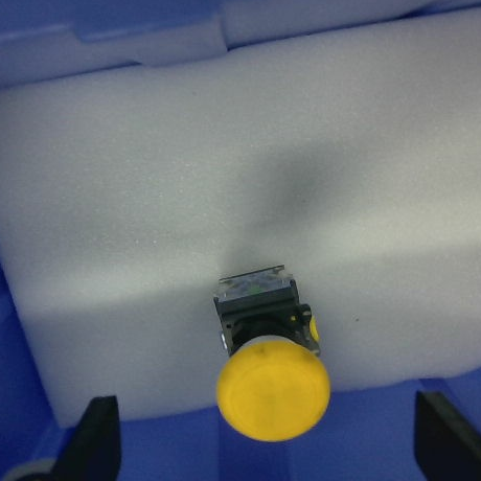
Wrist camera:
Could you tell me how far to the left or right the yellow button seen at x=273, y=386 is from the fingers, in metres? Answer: Right: 0.005 m.
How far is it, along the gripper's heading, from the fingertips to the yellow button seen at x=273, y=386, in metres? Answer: ~0.017 m.
